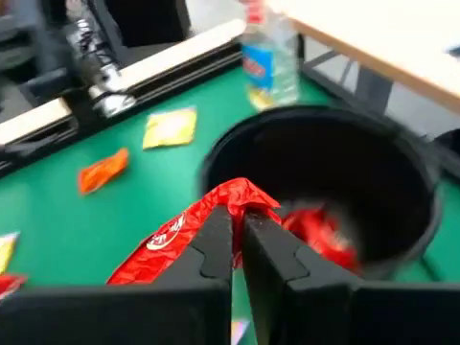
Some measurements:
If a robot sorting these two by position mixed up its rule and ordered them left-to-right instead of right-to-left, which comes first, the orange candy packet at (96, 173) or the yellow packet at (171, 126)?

the orange candy packet

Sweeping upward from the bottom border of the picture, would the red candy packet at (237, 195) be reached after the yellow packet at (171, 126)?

no

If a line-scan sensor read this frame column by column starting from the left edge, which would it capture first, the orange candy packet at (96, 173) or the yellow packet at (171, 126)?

the orange candy packet

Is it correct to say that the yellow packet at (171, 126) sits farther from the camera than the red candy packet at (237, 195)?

yes

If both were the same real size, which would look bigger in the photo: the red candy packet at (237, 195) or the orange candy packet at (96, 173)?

the red candy packet

